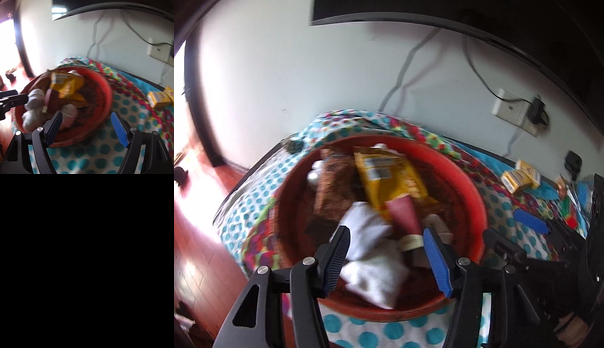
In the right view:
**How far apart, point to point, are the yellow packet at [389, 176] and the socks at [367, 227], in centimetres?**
about 10.1 centimetres

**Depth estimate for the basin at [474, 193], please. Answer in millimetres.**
about 255 millimetres

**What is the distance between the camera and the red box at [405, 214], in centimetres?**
about 18.0 centimetres

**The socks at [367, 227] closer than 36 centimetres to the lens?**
yes

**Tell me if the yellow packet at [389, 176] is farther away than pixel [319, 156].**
no

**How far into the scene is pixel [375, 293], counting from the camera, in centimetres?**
about 13.5 centimetres

